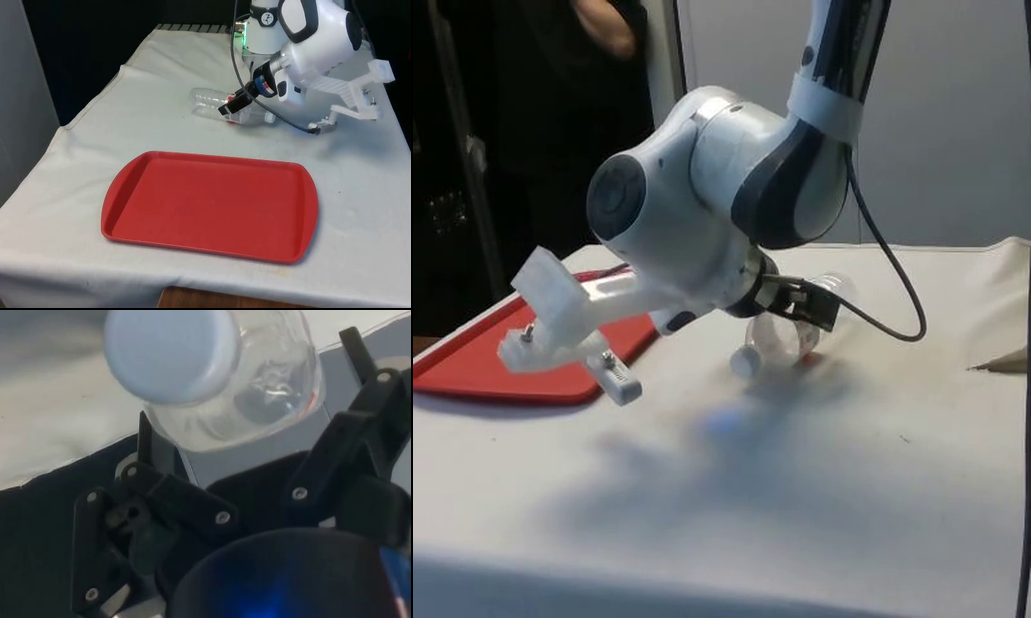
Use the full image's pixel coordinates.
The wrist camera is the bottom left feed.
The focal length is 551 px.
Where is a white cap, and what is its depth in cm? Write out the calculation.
Location: (170, 338)
Edge pixels: (104, 338), (239, 338)
Size in pixels = 239 - 104 = 135 px
True size ≈ 3.4 cm
Distance = focal length · true size / size in pixels = 551 · 3.4 / 135 = 13.9 cm
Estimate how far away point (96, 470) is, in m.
0.896
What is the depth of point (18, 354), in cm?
21.5
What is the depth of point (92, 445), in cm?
71.7
